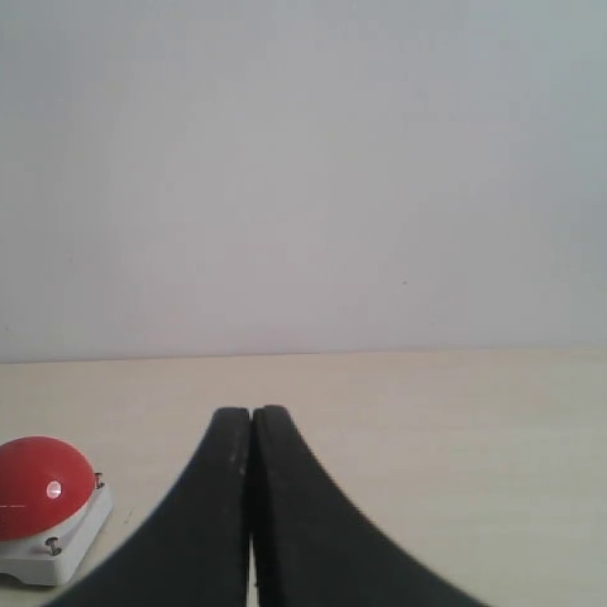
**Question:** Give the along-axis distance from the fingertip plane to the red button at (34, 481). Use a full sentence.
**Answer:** Counting only the direction the gripper points, the red button at (34, 481) is ahead of the jaw tips by 0.235 m.

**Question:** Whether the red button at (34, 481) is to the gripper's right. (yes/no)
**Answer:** No

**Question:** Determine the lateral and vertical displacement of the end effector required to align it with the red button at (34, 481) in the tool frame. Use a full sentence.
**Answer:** The alignment correction needed for the red button at (34, 481) in the tool frame is 0.134 m left and 0.190 m down.

